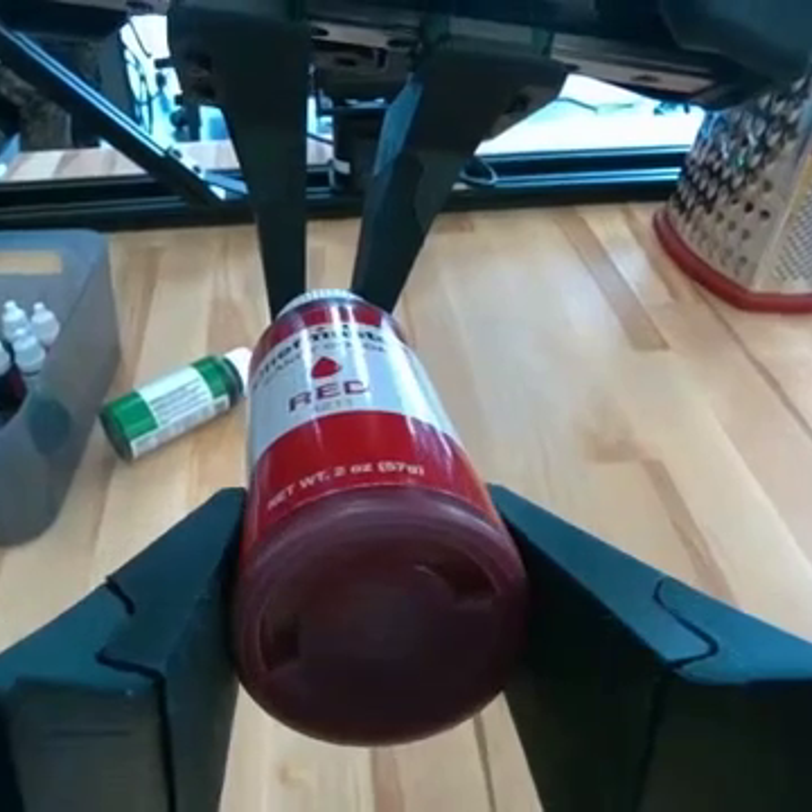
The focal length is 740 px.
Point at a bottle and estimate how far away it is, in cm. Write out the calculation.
Position in the image: (380, 612)
Edges: (247, 510), (506, 530)
Apparent size = √((506 − 247)² + (530 − 510)²) = 260 px
Real size ≈ 3.1 cm
Depth = focal length × real size ÷ apparent size = 740 × 3.1 ÷ 260 = 8.8 cm
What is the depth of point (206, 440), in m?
0.436
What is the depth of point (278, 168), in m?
0.161
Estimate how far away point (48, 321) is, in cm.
45.9
